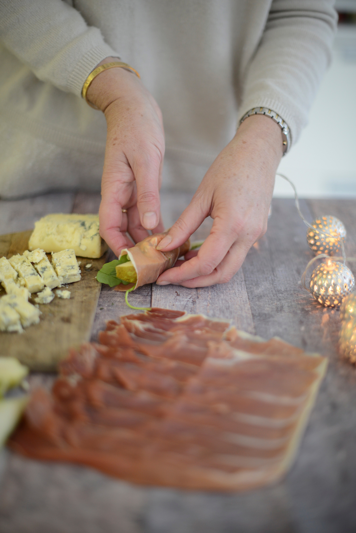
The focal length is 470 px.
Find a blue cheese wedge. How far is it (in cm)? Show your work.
Location: (69, 234)
Opposite edges: (32, 232), (104, 241)
Span in pixels = sqrt((104 - 32)^2 + (241 - 232)^2) = 73 px
True span: about 8.2 cm
Distance = focal length * true span / span in pixels = 470 * 8.2 / 73 = 52.8 cm
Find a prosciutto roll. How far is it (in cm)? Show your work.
Location: (151, 260)
Opposite edges: (114, 288), (188, 239)
Span in pixels = sqrt((188 - 114)^2 + (288 - 239)^2) = 89 px
True span: about 9.0 cm
Distance = focal length * true span / span in pixels = 470 * 9.0 / 89 = 47.5 cm
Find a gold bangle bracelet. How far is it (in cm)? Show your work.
Location: (99, 72)
Opposite edges: (81, 91), (126, 63)
Span in pixels = sqrt((126 - 81)^2 + (91 - 63)^2) = 53 px
True span: about 5.8 cm
Distance = focal length * true span / span in pixels = 470 * 5.8 / 53 = 51.4 cm
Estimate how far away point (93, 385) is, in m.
0.371
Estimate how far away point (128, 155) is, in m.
0.478
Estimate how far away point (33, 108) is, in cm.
59.0
